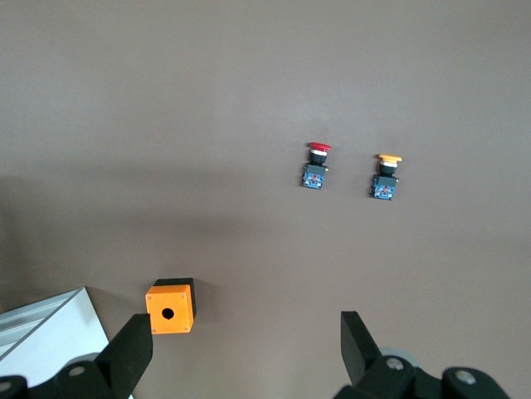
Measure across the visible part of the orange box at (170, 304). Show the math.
Actual span ≈ 9.6 cm
Opposite edges: (169, 278), (172, 332)
Apparent span = sqrt((172 - 169)^2 + (332 - 278)^2) = 54 px
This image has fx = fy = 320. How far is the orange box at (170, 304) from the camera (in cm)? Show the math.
Distance = focal length * actual span / apparent span = 320 * 9.6 / 54 = 56.9 cm
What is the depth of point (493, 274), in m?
0.621
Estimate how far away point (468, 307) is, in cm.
63.4
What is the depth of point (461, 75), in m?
0.552
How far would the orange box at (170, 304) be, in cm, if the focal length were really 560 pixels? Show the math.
Distance = focal length * actual span / apparent span = 560 * 9.6 / 54 = 99.6 cm
